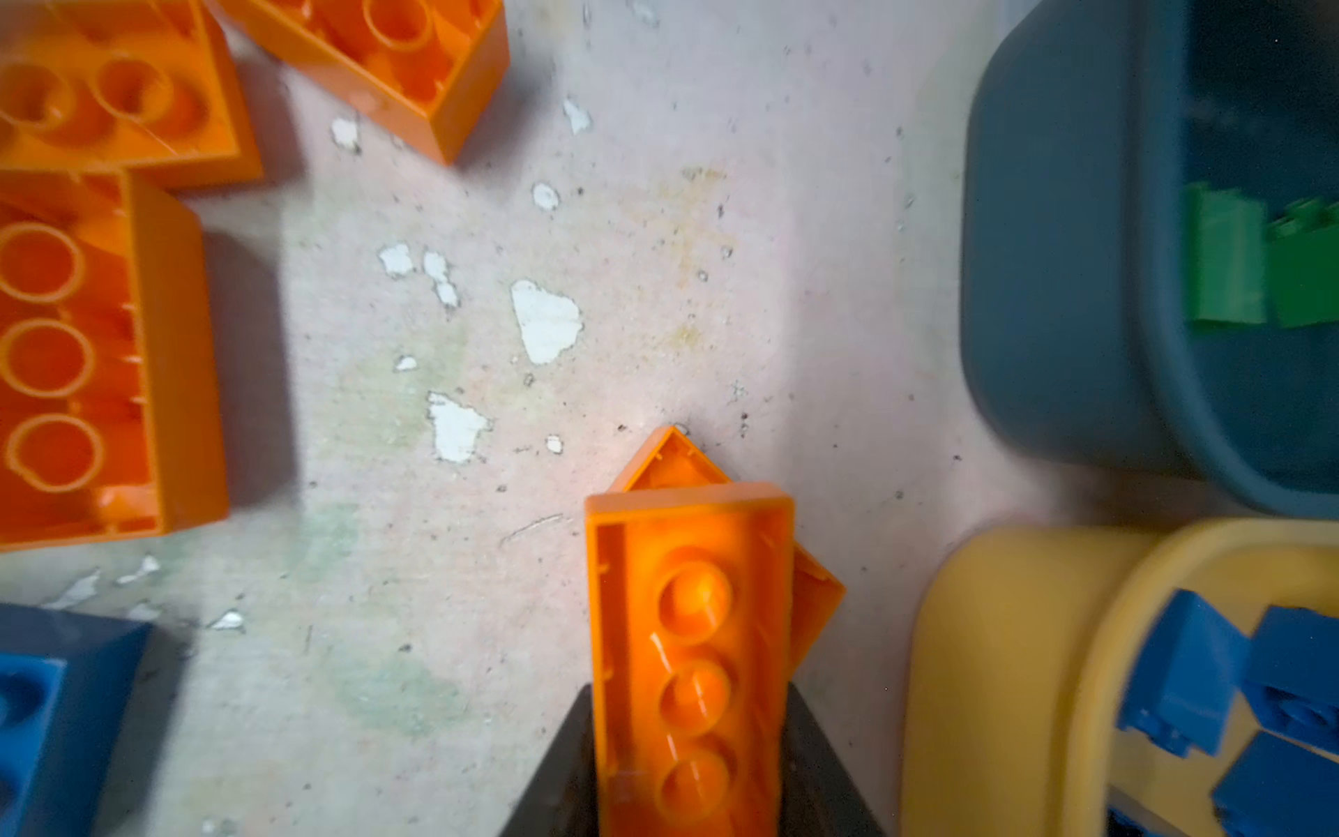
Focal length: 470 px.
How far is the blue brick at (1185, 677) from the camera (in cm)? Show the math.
Physical size: about 4.5 cm
Opposite edges: (1162, 748), (1210, 605)
Size in the image = sqrt((1210 - 1162)^2 + (748 - 605)^2) = 151 px
Depth = focal length * physical size / size in the image = 470 * 4.5 / 151 = 14.0 cm
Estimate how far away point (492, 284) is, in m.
0.125
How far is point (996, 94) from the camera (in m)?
0.152
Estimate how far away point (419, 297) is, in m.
0.120
